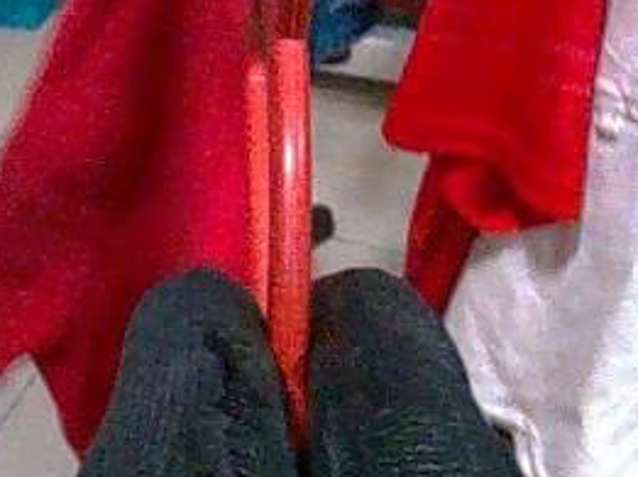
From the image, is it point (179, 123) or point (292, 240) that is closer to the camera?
point (292, 240)

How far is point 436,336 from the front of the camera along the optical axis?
83 millimetres

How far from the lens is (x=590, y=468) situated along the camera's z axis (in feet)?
1.70

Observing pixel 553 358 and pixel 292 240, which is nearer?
pixel 292 240

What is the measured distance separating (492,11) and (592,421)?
8.36 inches

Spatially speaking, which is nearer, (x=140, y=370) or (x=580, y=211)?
(x=140, y=370)

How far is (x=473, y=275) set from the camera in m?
0.54

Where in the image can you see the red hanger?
(287, 189)

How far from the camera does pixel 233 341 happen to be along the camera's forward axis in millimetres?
76

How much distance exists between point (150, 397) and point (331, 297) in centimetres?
2.4

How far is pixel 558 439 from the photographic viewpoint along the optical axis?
53.0 cm

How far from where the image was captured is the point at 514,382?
54.2 centimetres

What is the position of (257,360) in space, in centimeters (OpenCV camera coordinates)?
(-0.5, 0.9, 7.5)

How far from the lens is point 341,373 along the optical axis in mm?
77

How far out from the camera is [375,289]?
8.9 centimetres

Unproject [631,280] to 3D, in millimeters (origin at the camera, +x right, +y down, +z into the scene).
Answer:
(144, 19, 477)
